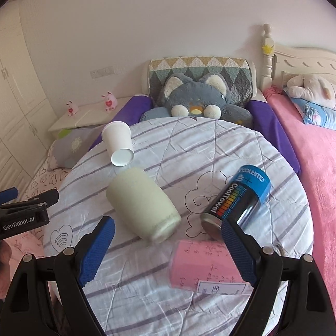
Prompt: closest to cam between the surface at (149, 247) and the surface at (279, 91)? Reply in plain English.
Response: Of the surface at (149, 247) and the surface at (279, 91), the lower depth value goes to the surface at (149, 247).

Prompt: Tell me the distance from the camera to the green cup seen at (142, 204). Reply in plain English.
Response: The scene depth at the green cup seen at (142, 204) is 20.3 cm.

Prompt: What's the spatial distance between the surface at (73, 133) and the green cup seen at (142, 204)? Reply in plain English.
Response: Measured in 3D, the distance from the surface at (73, 133) to the green cup seen at (142, 204) is 119.2 cm.

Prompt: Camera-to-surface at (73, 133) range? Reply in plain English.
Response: Measured from the camera, the surface at (73, 133) is 109.6 cm away.

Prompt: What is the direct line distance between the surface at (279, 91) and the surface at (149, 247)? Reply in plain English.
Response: Measured in 3D, the distance from the surface at (279, 91) to the surface at (149, 247) is 126.1 cm.

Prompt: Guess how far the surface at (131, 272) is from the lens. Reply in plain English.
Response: Seen from the camera, the surface at (131, 272) lies at a depth of 19.6 cm.

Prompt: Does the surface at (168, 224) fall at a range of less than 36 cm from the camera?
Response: Yes.

